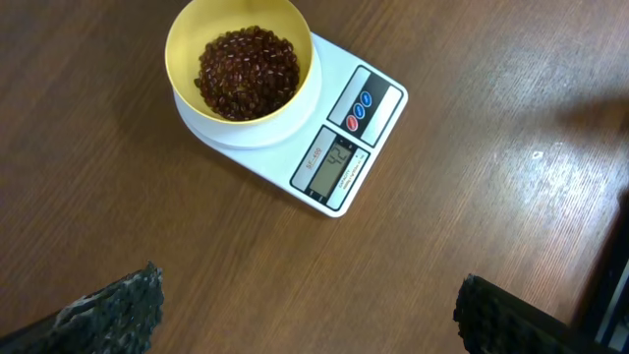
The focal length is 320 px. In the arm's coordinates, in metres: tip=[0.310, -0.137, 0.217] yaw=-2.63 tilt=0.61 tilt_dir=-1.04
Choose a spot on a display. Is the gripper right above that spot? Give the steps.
Display: pixel (337, 158)
Going straight down, the gripper lands at: (316, 245)
Gap right in the picture ≈ 0.019 m
Gap up in the picture ≈ 0.085 m
Picture right, in the arm's axes = (cos(yaw), sin(yaw)) = (cos(-2.63), sin(-2.63)) = (-0.872, -0.490)
Picture up, in the arm's axes = (-sin(yaw), cos(yaw)) = (0.490, -0.872)
Move = gap right × picture right + gap up × picture up = 0.019 × (-0.872, -0.490) + 0.085 × (0.490, -0.872) = (0.025, -0.083) m
Target = tip + move = (0.310, -0.137) + (0.025, -0.083) = (0.335, -0.220) m
Length of the move = √(0.025² + (-0.083)²) = 0.087 m
Lined up (within 0.02 m)? 0.087 ≥ 0.02, so no
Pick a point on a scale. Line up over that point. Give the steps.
Scale: pixel (311, 150)
Going straight down, the gripper lands at: (316, 245)
Gap right in the picture ≈ -0.006 m
Gap up in the picture ≈ 0.091 m
Picture right, in the arm's axes = (cos(yaw), sin(yaw)) = (cos(-2.63), sin(-2.63)) = (-0.872, -0.490)
Picture up, in the arm's axes = (-sin(yaw), cos(yaw)) = (0.490, -0.872)
Move = gap right × picture right + gap up × picture up = -0.006 × (-0.872, -0.490) + 0.091 × (0.490, -0.872) = (0.050, -0.076) m
Target = tip + move = (0.310, -0.137) + (0.050, -0.076) = (0.360, -0.213) m
Length of the move = √(0.050² + (-0.076)²) = 0.091 m
Already lined up (within 0.02 m)? 0.091 ≥ 0.02, so no
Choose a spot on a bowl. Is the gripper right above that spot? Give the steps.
Bowl: pixel (210, 18)
Going straight down, the gripper lands at: (316, 245)
Gap right in the picture ≈ -0.095 m
Gap up in the picture ≈ 0.200 m
Picture right, in the arm's axes = (cos(yaw), sin(yaw)) = (cos(-2.63), sin(-2.63)) = (-0.872, -0.490)
Picture up, in the arm's axes = (-sin(yaw), cos(yaw)) = (0.490, -0.872)
Move = gap right × picture right + gap up × picture up = -0.095 × (-0.872, -0.490) + 0.200 × (0.490, -0.872) = (0.181, -0.128) m
Target = tip + move = (0.310, -0.137) + (0.181, -0.128) = (0.491, -0.265) m
Length of the move = √(0.181² + (-0.128)²) = 0.222 m
Lined up (within 0.02 m)? 0.222 ≥ 0.02, so no
